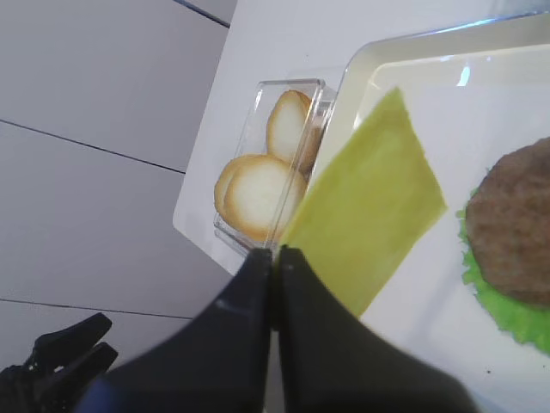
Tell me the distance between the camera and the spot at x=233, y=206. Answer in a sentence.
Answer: The range from the camera to the spot at x=233, y=206 is 0.454m.
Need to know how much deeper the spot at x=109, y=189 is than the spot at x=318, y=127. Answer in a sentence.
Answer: Compared with the spot at x=318, y=127, the spot at x=109, y=189 is farther from the lens by 0.637m.
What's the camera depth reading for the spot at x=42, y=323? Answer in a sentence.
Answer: The estimated depth of the spot at x=42, y=323 from the camera is 1.042m.
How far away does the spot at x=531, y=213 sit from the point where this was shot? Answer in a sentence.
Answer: From the lens, the spot at x=531, y=213 is about 0.220m away.
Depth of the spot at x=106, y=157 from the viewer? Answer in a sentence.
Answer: The camera sees the spot at x=106, y=157 at a depth of 1.043m.
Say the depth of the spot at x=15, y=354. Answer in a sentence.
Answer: The camera is separated from the spot at x=15, y=354 by 1.027m.
